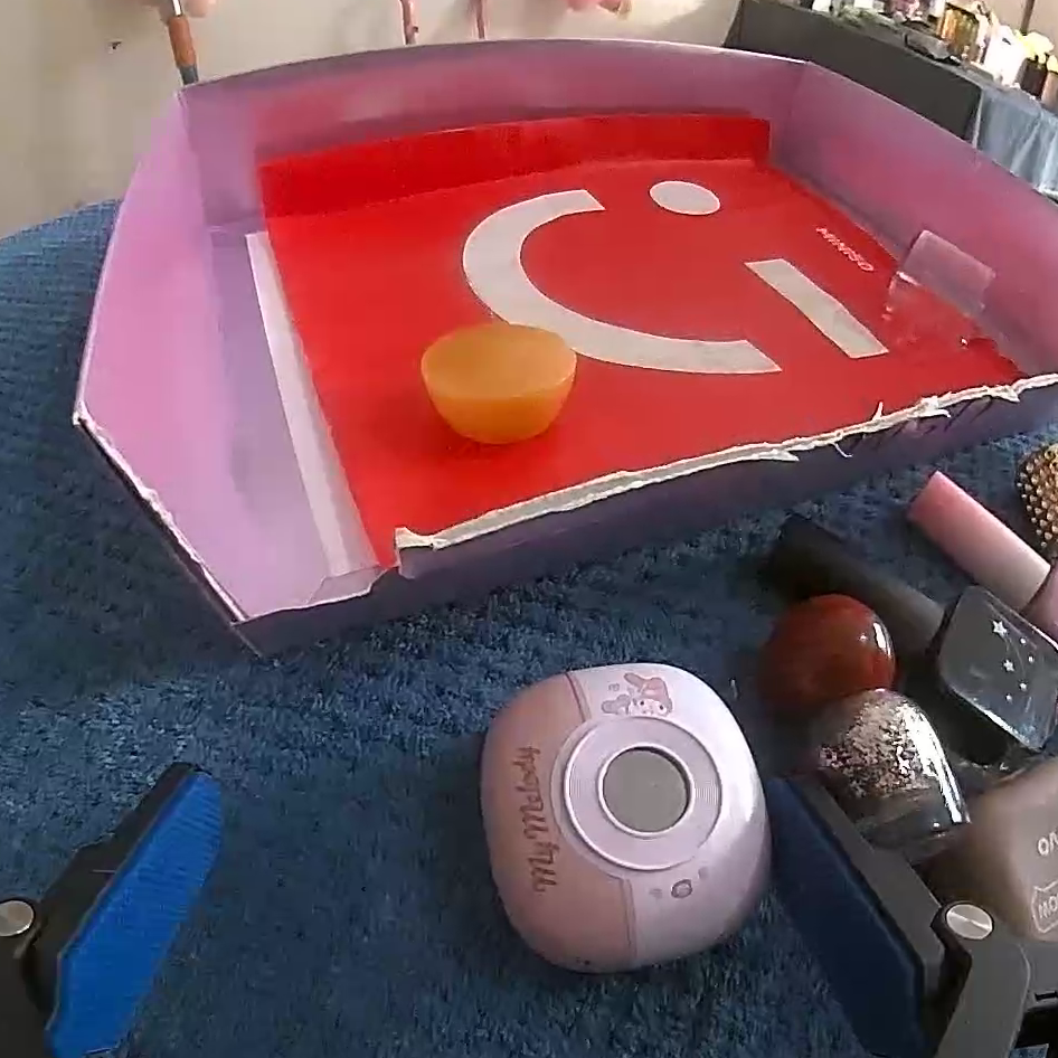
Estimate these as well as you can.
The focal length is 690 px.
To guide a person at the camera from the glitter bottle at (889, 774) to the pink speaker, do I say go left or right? left
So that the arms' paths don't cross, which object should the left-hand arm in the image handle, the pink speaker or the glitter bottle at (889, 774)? the pink speaker
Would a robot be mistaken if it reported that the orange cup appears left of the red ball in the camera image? no
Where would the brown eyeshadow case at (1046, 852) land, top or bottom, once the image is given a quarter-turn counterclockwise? top
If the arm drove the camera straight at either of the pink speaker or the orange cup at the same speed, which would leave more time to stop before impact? the orange cup
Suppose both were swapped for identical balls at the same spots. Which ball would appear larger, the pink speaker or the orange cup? the pink speaker
